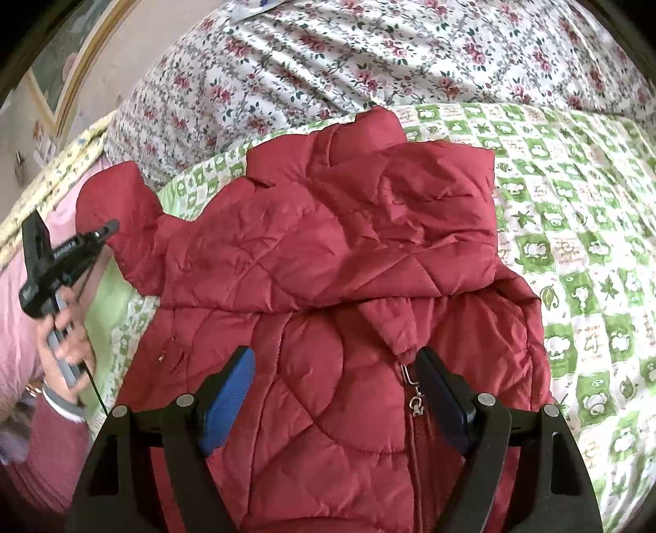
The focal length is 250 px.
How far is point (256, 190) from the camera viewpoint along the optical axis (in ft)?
1.223

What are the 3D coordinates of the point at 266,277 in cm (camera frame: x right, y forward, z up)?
(-6.4, 23.8, 0.3)

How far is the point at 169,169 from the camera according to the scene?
0.543 metres

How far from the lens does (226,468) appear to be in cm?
16.8

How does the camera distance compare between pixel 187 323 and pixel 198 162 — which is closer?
pixel 187 323

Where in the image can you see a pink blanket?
(12,328)

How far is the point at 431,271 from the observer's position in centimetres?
17.4

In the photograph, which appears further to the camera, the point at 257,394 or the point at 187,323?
the point at 187,323

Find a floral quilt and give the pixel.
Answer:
(369, 62)

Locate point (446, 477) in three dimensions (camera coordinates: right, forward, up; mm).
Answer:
(66, 101, -114)

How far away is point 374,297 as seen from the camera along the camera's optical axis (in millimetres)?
192

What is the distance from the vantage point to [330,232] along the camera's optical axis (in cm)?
24.0

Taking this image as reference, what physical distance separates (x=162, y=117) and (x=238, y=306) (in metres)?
0.532

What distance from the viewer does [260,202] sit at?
277 mm

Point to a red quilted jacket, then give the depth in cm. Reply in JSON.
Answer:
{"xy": [328, 246], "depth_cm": 23.4}

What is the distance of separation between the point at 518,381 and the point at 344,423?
117 millimetres

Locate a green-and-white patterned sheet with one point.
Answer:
(574, 205)

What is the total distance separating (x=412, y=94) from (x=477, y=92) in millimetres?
119

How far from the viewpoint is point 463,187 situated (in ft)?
0.609

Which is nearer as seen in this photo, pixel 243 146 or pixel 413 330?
pixel 413 330

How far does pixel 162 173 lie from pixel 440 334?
30.07 inches
